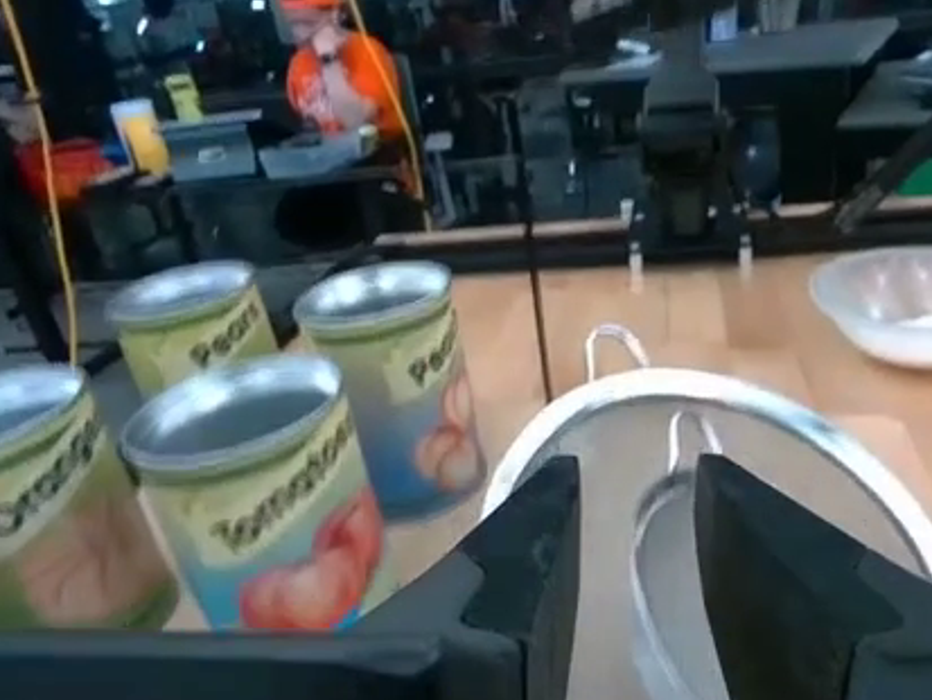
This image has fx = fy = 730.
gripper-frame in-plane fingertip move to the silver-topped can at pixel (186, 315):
Left 18.3 cm, down 4.0 cm.
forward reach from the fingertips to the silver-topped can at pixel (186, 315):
21.9 cm.
